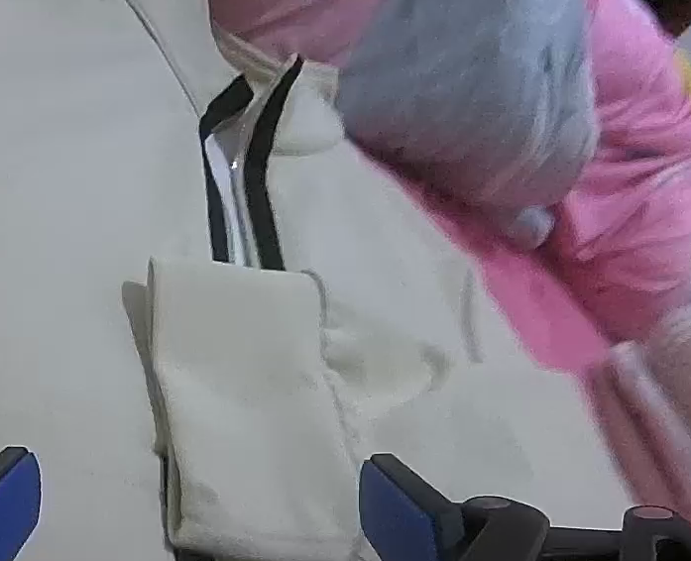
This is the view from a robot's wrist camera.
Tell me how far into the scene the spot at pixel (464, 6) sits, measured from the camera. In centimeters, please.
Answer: 48.0 centimeters from the camera.
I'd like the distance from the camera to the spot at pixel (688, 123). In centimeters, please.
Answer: About 73.8 centimeters.
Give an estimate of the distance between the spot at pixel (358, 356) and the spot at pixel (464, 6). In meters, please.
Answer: Estimated: 0.295 meters.
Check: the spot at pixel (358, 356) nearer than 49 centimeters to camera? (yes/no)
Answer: Yes
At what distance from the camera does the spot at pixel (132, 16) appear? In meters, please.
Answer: 0.338 meters or so.
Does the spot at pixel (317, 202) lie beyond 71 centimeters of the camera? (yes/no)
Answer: No
